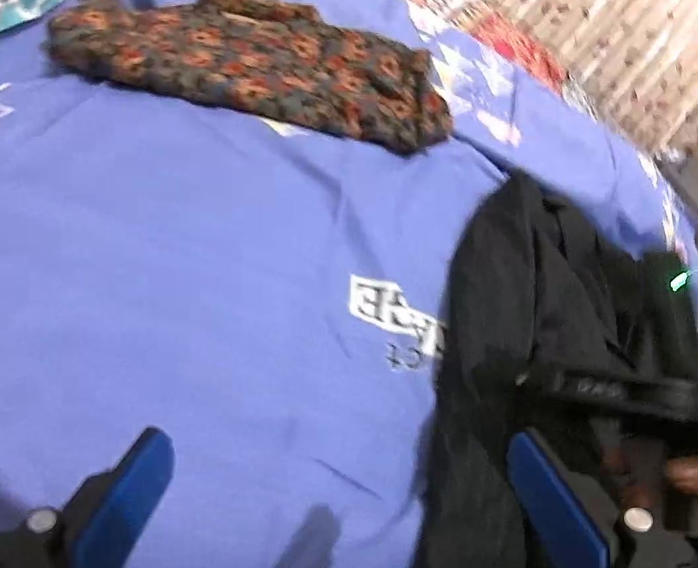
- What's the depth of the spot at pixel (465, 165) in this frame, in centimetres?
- ~54.4 centimetres
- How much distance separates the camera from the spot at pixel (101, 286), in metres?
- ~0.202 metres
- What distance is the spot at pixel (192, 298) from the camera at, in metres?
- ~0.226 metres
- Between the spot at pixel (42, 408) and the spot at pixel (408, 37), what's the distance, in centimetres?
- ~66.2 centimetres
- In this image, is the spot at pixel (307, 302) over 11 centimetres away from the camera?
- yes
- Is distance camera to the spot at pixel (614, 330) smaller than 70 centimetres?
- yes
